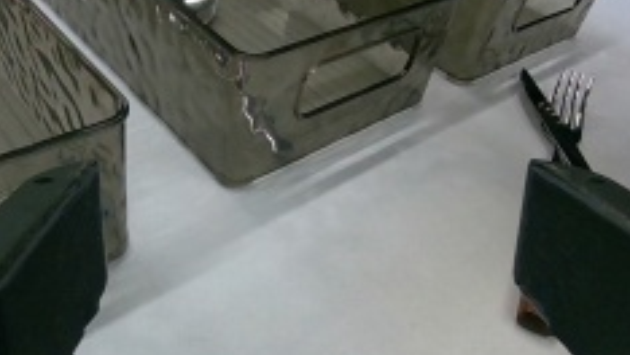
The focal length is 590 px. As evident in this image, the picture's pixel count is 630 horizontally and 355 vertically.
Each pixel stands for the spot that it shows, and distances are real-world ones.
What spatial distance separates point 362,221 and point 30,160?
15.6 cm

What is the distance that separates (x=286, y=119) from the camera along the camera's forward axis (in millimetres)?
273

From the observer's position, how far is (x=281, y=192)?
11.33 inches

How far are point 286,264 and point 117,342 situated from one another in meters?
0.077

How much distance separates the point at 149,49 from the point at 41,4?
0.145 meters

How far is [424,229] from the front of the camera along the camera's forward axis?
0.286m

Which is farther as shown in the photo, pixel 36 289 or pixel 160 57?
pixel 160 57

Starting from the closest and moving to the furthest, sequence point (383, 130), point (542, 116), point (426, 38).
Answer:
1. point (426, 38)
2. point (383, 130)
3. point (542, 116)

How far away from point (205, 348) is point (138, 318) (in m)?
0.029

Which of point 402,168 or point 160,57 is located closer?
point 160,57

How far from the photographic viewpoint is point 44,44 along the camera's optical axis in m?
0.235

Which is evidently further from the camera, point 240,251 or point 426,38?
point 426,38

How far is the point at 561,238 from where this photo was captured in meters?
0.085

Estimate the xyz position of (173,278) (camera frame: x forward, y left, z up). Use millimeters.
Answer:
(240, 59, -42)

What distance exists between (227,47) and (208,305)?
0.343 feet

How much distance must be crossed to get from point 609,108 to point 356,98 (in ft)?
0.634

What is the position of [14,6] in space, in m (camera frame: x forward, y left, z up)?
(0.248, 0.135, 0.077)

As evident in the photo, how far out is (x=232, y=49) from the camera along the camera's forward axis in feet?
0.766

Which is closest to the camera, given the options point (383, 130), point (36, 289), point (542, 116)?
point (36, 289)

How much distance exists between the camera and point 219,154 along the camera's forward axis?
0.272 metres

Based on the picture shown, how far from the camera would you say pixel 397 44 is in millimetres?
306

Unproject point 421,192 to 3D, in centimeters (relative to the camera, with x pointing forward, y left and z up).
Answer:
(30.6, -5.4, -0.7)

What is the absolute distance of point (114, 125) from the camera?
189 mm
